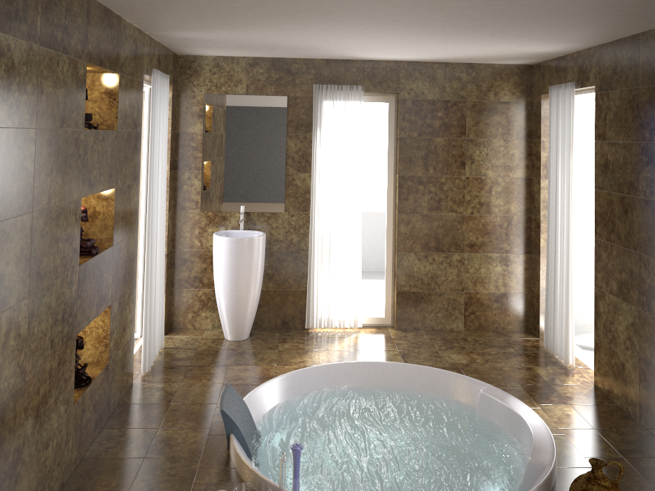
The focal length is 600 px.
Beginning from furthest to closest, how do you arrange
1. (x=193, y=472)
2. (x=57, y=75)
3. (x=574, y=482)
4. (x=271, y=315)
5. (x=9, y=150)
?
(x=271, y=315), (x=193, y=472), (x=574, y=482), (x=57, y=75), (x=9, y=150)

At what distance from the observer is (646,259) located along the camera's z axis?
12.9 feet

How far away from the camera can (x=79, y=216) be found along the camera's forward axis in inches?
126

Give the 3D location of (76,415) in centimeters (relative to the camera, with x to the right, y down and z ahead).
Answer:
(-132, 87, 345)

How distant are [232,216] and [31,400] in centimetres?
297

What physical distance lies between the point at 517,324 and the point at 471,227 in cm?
99

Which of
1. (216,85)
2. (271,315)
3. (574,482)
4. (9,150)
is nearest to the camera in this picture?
(9,150)

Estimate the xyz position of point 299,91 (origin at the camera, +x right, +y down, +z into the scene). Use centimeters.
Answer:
(-26, -141, 546)

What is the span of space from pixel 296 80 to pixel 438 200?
1.74 metres

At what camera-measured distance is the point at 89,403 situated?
3.66 m

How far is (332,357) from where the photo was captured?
5.19 metres

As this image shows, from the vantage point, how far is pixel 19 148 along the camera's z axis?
2.42 metres

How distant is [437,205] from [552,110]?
135 cm

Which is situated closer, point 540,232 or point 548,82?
point 548,82

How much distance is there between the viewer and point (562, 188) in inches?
196

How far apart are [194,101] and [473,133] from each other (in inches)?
103

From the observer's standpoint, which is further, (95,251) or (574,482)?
(95,251)

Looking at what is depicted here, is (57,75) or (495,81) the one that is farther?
(495,81)

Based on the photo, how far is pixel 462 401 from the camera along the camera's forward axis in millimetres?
4242

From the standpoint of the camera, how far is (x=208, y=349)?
17.4 ft

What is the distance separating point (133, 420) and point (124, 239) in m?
1.10

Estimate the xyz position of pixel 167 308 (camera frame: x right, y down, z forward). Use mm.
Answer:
(-1428, 542, 5656)

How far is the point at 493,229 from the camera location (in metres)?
5.77
